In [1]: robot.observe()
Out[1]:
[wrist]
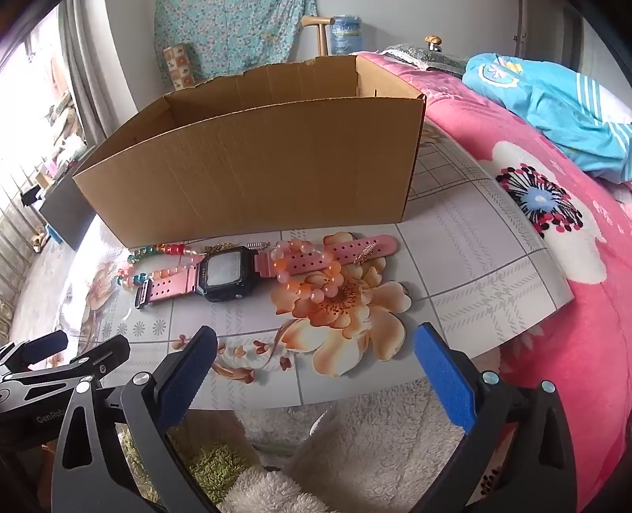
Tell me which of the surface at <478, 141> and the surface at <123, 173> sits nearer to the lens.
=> the surface at <123, 173>
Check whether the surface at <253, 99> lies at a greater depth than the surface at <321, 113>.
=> yes
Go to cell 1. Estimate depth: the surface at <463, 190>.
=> ~8.2 inches
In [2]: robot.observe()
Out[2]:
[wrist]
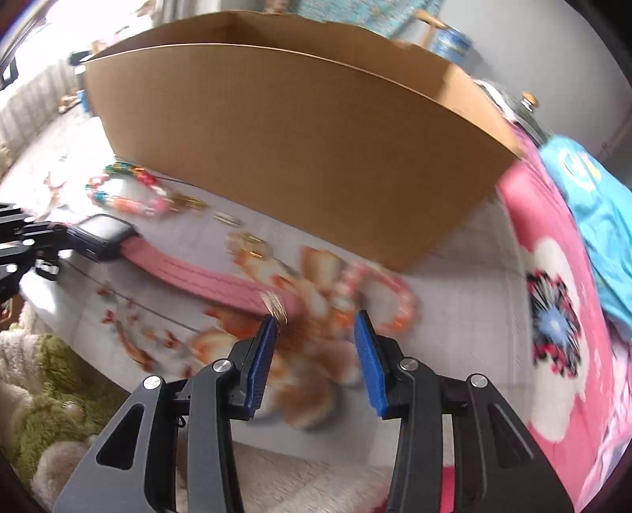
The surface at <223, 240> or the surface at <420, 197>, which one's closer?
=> the surface at <420, 197>
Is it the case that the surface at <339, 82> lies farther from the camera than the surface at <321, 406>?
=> no
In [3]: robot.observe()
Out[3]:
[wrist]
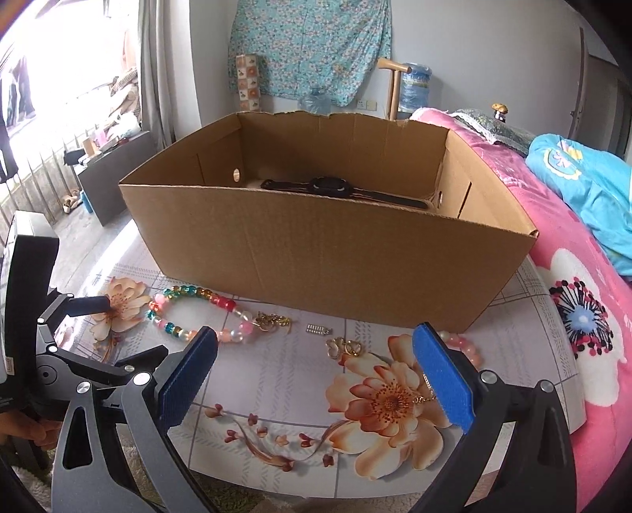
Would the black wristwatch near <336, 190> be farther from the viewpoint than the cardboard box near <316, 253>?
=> yes
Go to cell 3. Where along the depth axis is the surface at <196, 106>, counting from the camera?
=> ~53.2 inches
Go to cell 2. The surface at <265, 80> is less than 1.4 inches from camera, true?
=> no
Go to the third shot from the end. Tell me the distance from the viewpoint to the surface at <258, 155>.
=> ~6.3 inches
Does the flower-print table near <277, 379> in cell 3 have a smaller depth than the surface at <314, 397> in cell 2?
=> no
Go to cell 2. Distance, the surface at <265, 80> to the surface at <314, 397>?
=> ~6.5 inches
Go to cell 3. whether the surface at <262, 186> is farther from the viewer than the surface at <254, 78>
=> no
